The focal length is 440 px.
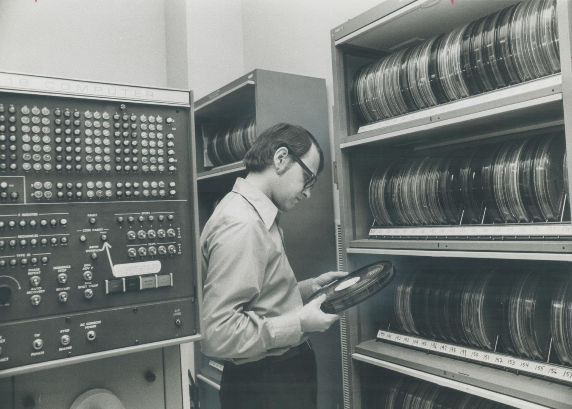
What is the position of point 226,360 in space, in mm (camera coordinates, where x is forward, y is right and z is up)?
(1497, -202, -527)

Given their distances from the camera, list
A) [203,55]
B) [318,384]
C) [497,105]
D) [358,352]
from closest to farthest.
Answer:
[497,105] → [358,352] → [318,384] → [203,55]

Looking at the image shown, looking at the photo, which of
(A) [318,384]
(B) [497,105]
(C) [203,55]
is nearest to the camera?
(B) [497,105]

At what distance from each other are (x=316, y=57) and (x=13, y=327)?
2106 millimetres

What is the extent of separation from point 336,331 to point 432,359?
0.70m

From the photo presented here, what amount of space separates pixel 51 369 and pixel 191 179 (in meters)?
0.49

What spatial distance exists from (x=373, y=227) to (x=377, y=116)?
0.45 metres

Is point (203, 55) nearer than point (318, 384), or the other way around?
point (318, 384)

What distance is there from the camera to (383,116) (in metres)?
1.75

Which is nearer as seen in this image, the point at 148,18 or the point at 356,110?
the point at 356,110

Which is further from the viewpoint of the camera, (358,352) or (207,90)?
(207,90)

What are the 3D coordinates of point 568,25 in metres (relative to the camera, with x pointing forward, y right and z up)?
(1.10, 0.70, 0.44)

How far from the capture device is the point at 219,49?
3.11 meters

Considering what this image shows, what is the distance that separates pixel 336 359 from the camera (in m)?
2.17

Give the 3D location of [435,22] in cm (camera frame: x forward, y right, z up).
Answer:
(159, 54, 65)

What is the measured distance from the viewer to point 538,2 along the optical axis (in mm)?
1252

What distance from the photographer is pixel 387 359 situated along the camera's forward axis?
1.61m

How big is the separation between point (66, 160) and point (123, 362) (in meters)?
0.46

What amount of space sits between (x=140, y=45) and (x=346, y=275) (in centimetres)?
232

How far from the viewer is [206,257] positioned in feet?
4.68

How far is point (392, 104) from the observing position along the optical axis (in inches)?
66.7

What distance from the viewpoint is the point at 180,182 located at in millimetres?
1001

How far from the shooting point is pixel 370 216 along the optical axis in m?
1.86
